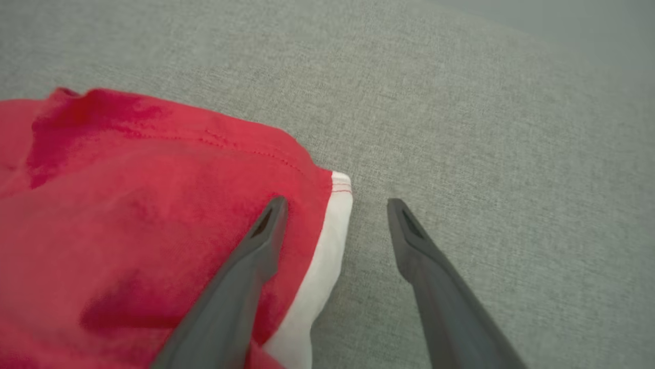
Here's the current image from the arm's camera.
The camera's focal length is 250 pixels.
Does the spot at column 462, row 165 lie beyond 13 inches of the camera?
No
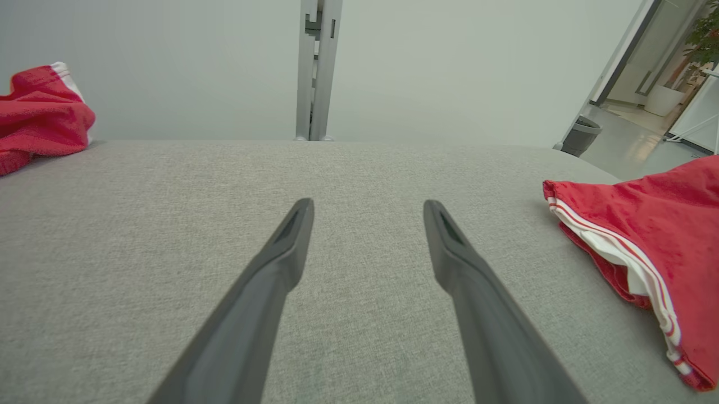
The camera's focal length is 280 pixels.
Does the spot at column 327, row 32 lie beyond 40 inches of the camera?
No
